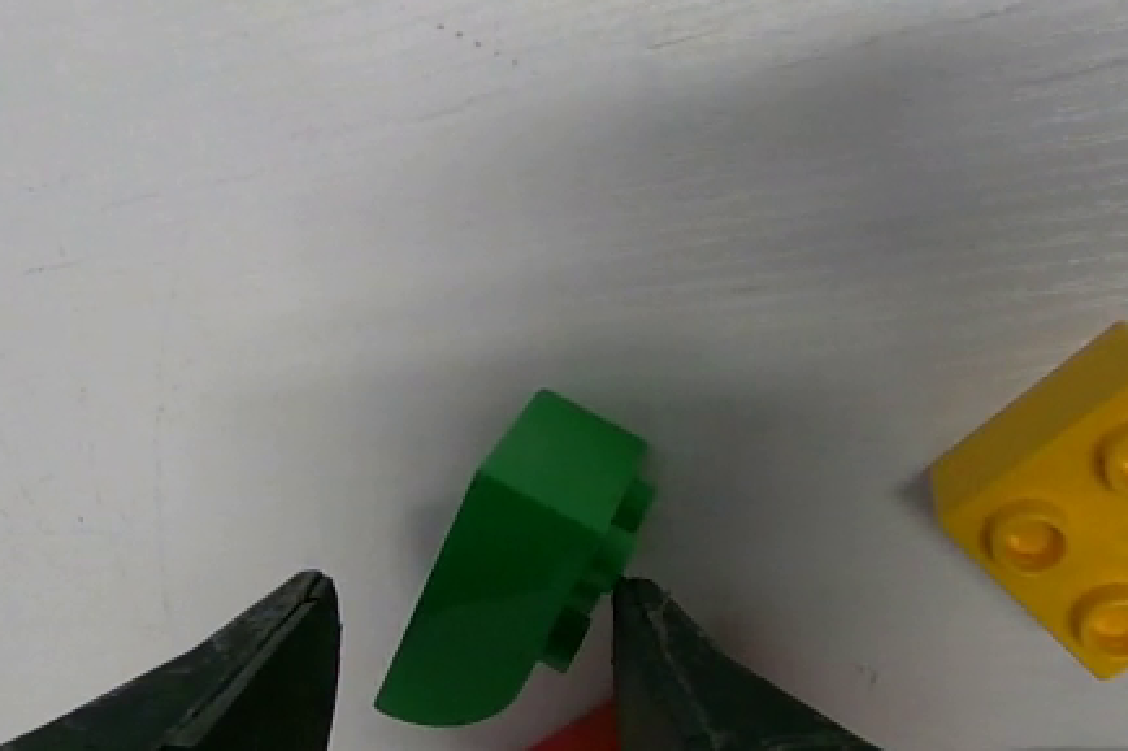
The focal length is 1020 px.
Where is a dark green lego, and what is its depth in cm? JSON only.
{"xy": [541, 539], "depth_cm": 14.0}
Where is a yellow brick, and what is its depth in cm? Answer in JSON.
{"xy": [1108, 500], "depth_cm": 12.3}
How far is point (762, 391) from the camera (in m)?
0.151
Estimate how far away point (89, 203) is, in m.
0.174
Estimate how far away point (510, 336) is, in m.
0.160
